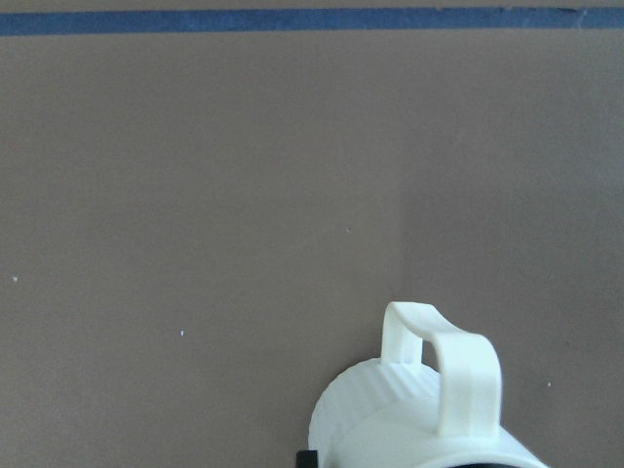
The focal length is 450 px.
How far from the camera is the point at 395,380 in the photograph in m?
0.184

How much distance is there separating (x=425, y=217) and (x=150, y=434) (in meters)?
0.164

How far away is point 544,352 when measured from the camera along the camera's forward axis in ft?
0.726

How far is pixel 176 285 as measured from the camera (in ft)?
0.684

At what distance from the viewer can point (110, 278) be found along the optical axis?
206mm

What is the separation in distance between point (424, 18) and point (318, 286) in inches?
5.26

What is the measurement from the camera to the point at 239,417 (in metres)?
0.213

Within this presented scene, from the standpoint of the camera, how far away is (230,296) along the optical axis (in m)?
0.210

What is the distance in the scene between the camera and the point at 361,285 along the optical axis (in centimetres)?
21.4

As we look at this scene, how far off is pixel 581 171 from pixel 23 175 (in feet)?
0.849

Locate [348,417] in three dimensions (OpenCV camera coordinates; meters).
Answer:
(0.014, 0.070, 0.175)

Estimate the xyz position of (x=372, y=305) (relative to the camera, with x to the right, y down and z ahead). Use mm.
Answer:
(29, 33, 214)

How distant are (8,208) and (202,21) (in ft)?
0.395

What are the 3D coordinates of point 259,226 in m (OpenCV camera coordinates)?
(-0.024, -0.005, 0.209)

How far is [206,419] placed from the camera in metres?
0.213

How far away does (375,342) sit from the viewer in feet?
0.706

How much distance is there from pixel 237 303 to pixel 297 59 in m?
0.115

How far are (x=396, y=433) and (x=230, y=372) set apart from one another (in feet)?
0.300
